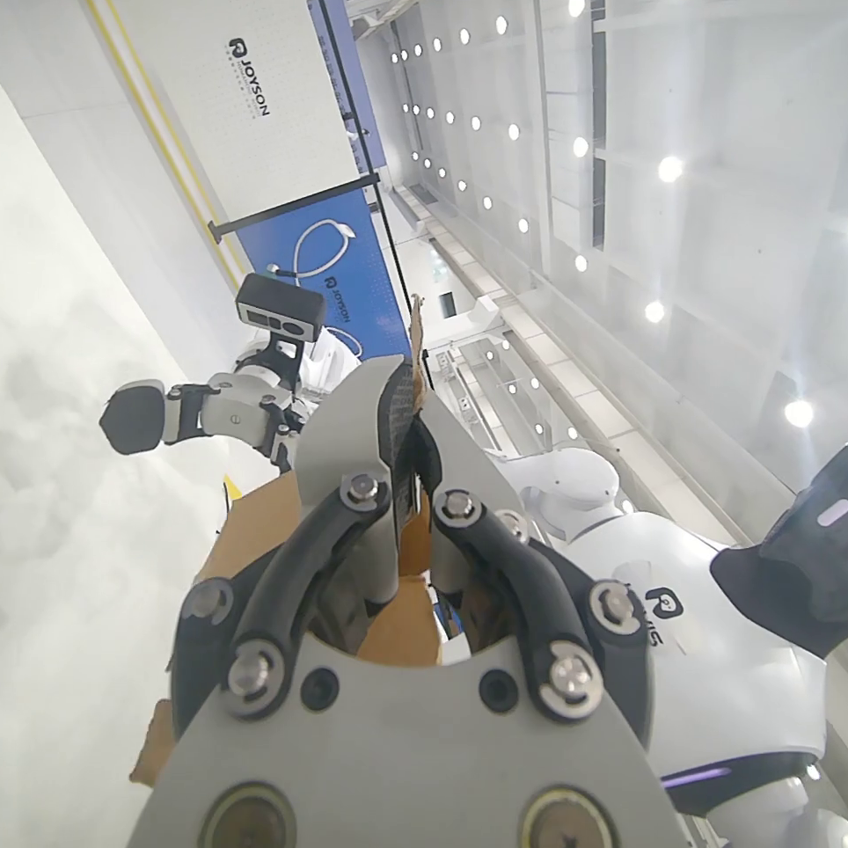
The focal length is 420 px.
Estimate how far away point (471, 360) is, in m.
6.952
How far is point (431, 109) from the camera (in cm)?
678.4
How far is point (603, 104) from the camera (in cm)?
425.7
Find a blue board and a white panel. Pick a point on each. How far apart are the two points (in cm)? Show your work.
Blue board: at (274, 249), depth ≈ 297.2 cm
White panel: at (227, 82), depth ≈ 234.6 cm
Difference across the image ≈ 78.3 cm
Depth difference = 297.2 - 234.6 = 62.6 cm
Straight-line distance = √(difference across the image² + depth difference²) = √(78.3² + 62.6²) = 100.2 cm
